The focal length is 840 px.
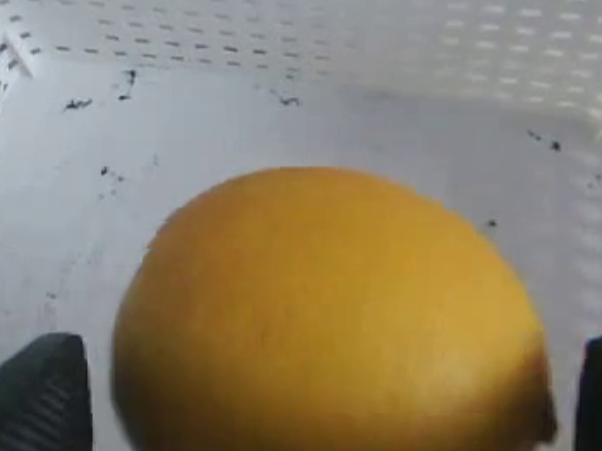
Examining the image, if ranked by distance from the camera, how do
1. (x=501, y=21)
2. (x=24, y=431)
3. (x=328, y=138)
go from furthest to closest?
(x=328, y=138), (x=501, y=21), (x=24, y=431)

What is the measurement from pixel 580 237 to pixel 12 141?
0.576 ft

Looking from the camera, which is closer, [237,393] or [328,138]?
[237,393]

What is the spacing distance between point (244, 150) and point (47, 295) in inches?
2.80

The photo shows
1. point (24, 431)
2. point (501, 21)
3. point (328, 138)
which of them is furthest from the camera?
point (328, 138)

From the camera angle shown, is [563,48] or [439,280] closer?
[439,280]

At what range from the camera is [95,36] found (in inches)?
10.47

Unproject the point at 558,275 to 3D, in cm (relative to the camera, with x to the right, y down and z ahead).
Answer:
(7.3, 1.4, 23.9)

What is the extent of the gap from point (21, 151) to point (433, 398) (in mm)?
201

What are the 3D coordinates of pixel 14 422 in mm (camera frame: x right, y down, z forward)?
(-31, 21, 96)

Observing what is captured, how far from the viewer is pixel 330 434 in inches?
3.88

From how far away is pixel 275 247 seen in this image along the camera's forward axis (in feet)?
0.347

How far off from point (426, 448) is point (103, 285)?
165 millimetres

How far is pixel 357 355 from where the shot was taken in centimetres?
9.9

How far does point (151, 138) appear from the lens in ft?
0.872

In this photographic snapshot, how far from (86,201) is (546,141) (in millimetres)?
141

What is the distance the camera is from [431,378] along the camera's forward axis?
99mm

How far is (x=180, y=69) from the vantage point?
27.4cm

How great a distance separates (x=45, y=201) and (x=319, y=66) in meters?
0.093

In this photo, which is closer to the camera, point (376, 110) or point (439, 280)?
point (439, 280)

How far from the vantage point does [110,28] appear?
0.261 metres

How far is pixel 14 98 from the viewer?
0.275 m

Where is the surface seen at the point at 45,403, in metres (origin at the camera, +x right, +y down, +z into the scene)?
(-0.030, 0.021, 0.104)
